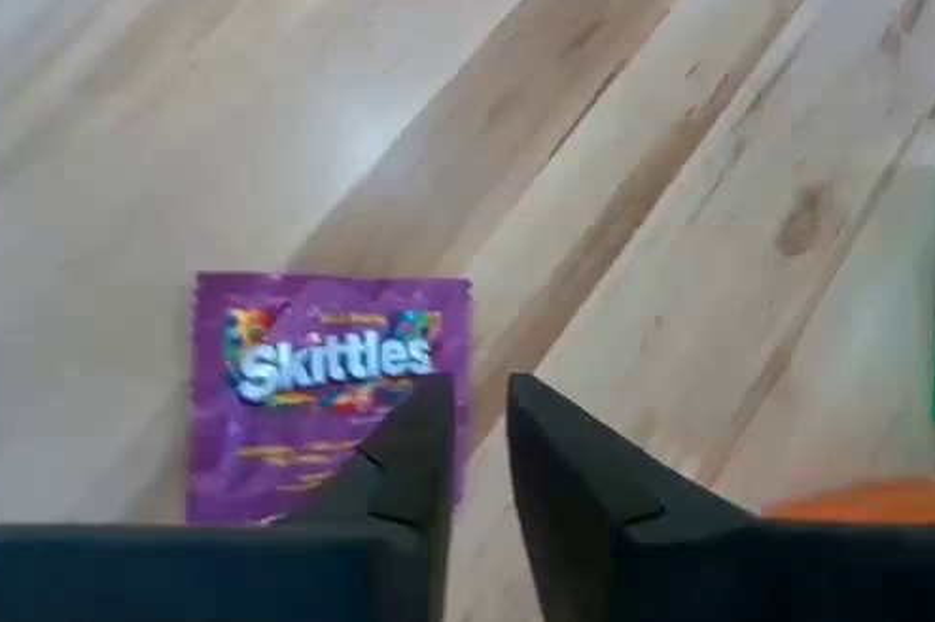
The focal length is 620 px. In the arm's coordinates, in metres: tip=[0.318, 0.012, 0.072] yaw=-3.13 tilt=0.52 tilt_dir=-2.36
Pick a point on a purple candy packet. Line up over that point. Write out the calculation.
Purple candy packet: at (318, 388)
Going straight down, the gripper lands at: (364, 363)
Gap right in the picture ≈ -0.014 m
Gap up in the picture ≈ -0.007 m
Picture right, in the arm's axes = (cos(yaw), sin(yaw)) = (cos(-3.13), sin(-3.13)) = (-1.000, -0.012)
Picture up, in the arm's axes = (-sin(yaw), cos(yaw)) = (0.012, -1.000)
Move = gap right × picture right + gap up × picture up = -0.014 × (-1.000, -0.012) + (-0.007) × (0.012, -1.000) = (0.014, 0.007) m
Target = tip + move = (0.318, 0.012) + (0.014, 0.007) = (0.332, 0.019) m
Length of the move = √(0.014² + 0.007²) = 0.016 m
Lined up before moving (within 0.02 m)? 0.016 < 0.02, so yes
